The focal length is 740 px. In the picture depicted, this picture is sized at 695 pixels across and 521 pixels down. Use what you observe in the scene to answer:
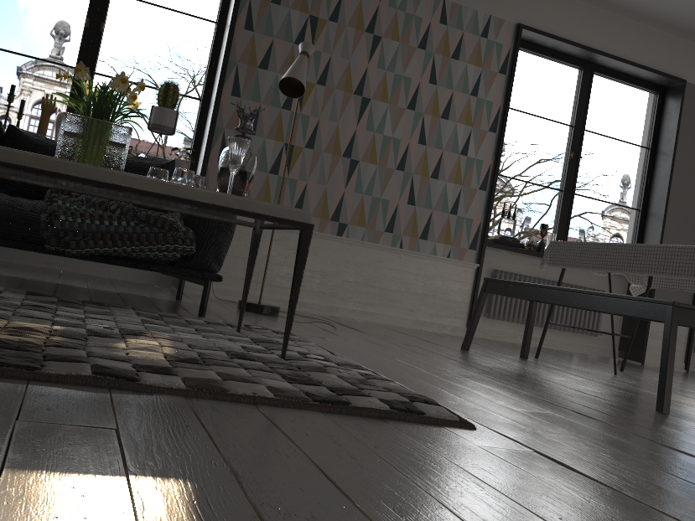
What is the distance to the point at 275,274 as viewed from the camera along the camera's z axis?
543 centimetres

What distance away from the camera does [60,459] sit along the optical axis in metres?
1.07

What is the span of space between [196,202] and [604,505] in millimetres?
1459

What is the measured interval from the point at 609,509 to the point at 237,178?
6.29ft

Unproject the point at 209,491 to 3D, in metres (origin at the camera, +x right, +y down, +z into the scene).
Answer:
(-0.19, 0.32, 1.04)

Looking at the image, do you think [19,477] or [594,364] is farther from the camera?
[594,364]

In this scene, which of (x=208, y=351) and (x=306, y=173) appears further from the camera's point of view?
(x=306, y=173)

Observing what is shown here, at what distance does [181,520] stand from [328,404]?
88 centimetres

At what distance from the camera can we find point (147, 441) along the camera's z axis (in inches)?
48.6

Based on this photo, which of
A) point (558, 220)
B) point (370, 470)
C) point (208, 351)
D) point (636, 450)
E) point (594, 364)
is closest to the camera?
point (370, 470)

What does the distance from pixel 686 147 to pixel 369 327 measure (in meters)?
3.73

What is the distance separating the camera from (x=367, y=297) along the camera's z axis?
5.69 m

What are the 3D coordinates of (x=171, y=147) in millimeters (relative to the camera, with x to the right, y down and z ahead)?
(-8384, -5421, 35270)

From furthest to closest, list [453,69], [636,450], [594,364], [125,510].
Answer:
[453,69], [594,364], [636,450], [125,510]

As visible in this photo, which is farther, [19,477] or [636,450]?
[636,450]

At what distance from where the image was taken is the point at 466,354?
421 centimetres

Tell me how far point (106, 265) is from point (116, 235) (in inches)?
81.0

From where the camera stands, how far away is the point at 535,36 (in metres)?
6.15

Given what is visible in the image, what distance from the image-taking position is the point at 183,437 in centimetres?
129

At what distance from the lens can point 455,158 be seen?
590cm

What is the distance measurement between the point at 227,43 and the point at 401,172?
1630mm

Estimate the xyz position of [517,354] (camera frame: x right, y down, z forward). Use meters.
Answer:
(1.14, 0.63, 5.00)

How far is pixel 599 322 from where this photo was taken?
21.9 feet
